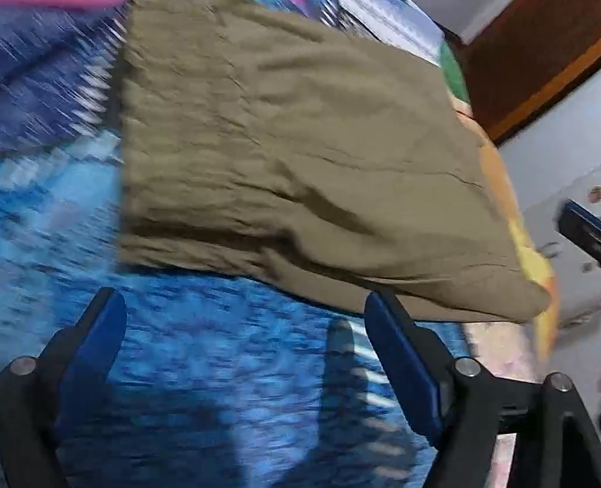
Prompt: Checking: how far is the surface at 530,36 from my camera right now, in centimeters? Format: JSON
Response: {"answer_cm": 160.2}

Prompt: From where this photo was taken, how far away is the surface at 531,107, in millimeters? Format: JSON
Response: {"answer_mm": 1161}

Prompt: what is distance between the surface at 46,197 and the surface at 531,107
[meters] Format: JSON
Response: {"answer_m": 1.560}

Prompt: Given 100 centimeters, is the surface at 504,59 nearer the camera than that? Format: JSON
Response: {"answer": false}

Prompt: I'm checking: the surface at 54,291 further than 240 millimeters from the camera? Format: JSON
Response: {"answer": false}

